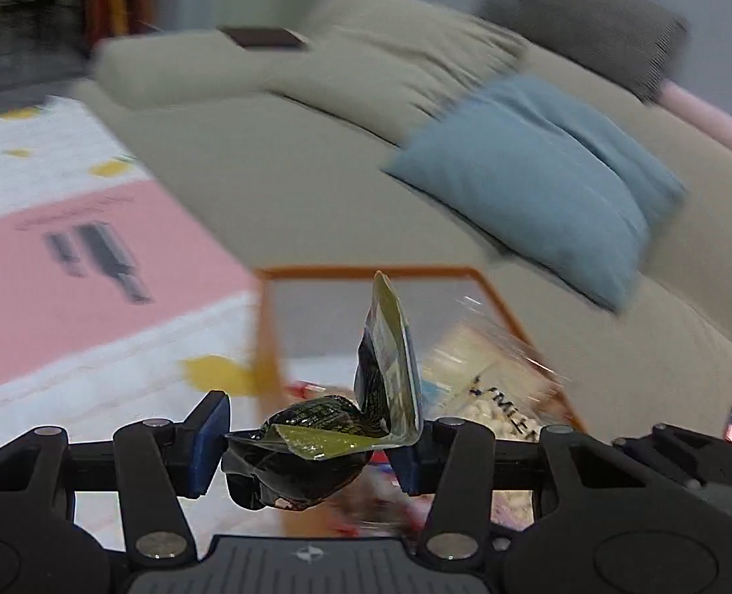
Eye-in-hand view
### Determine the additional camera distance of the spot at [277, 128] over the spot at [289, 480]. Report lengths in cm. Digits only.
74

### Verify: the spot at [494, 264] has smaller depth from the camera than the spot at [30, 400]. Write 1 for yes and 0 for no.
0

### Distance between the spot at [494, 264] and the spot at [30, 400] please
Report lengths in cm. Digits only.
60

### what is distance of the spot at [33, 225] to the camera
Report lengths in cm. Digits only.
52

